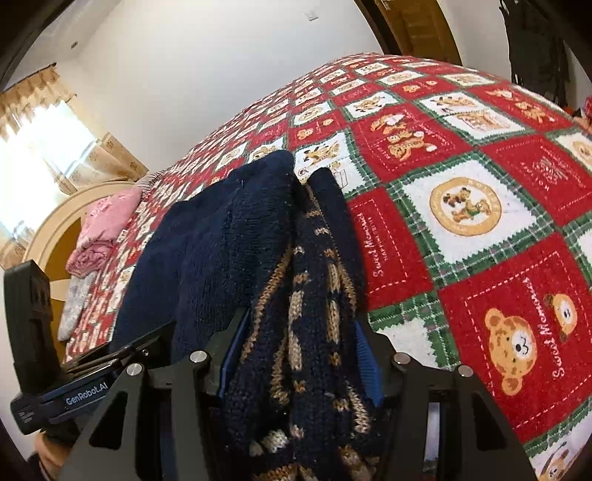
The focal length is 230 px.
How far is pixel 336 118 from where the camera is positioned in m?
0.309

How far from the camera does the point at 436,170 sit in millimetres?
153

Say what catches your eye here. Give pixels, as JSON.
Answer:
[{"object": "headboard", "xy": [56, 229]}]

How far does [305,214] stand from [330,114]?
282 millimetres

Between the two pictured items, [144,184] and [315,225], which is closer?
[315,225]

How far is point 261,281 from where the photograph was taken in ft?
0.374

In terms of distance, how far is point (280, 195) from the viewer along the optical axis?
15.0cm

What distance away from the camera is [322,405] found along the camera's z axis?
7.1cm

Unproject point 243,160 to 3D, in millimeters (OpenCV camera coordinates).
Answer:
(-101, -179, 396)

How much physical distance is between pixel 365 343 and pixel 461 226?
3.95 inches

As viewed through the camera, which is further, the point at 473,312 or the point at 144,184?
the point at 144,184

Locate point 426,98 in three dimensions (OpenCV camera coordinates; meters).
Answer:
(0.181, -0.219, 0.222)

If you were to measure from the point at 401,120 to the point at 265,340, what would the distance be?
0.907 ft

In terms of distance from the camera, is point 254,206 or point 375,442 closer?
point 375,442

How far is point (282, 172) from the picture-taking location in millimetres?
171

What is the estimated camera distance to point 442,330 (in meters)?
0.095

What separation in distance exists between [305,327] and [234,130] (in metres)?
0.840

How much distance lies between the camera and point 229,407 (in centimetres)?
6.3
